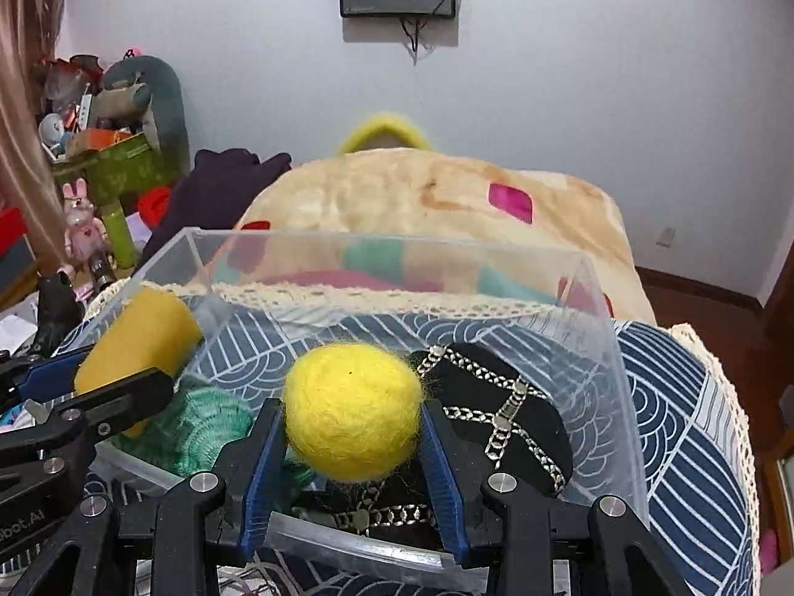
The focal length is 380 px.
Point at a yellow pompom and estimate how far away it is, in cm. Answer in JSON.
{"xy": [351, 398], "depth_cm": 10.6}
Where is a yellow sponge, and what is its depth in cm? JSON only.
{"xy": [156, 331], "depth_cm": 15.4}
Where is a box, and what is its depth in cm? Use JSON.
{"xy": [313, 290], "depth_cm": 26.2}
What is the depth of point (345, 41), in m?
1.125
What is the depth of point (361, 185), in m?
0.640
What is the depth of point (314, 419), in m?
0.106
